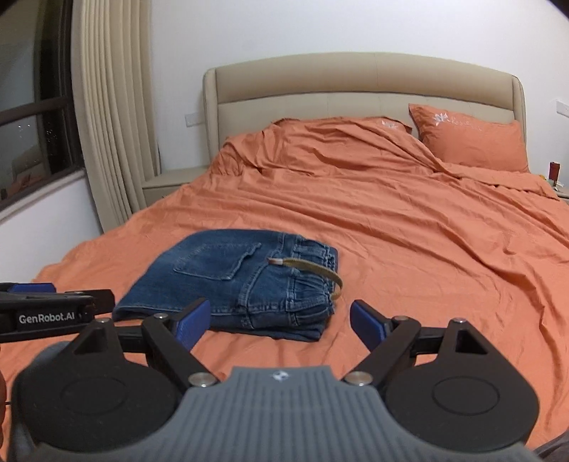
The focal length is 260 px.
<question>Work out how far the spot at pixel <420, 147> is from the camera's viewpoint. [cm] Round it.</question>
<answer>93 cm</answer>
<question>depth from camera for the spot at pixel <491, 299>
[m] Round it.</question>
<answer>0.34 m</answer>
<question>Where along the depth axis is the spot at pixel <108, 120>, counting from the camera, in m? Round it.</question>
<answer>1.09 m</answer>
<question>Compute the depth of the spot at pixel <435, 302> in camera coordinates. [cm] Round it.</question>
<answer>36 cm</answer>
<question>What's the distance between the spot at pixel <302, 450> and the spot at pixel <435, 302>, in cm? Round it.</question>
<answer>40 cm</answer>
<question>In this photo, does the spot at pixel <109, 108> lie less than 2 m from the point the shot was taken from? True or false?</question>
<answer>True</answer>
